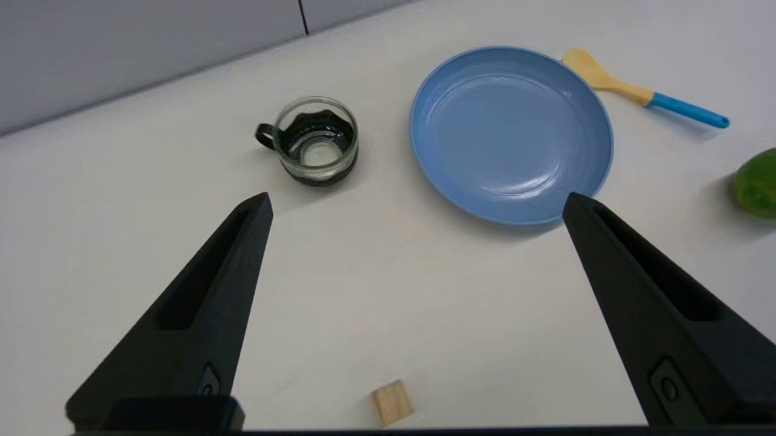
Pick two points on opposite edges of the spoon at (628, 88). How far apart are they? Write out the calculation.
True span ~ 17.0 cm
Edges: (562, 57), (707, 125)
Span in the image = sqrt((707 - 562)**2 + (125 - 57)**2) = 160 px
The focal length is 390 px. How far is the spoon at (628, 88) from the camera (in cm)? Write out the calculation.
Depth = focal length * true span / span in the image = 390 * 17.0 / 160 = 41.4 cm
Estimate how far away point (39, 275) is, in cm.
35.4
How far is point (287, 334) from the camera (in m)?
0.340
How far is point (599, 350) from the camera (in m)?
0.340
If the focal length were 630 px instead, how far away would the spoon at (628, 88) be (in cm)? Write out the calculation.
Depth = focal length * true span / span in the image = 630 * 17.0 / 160 = 66.9 cm
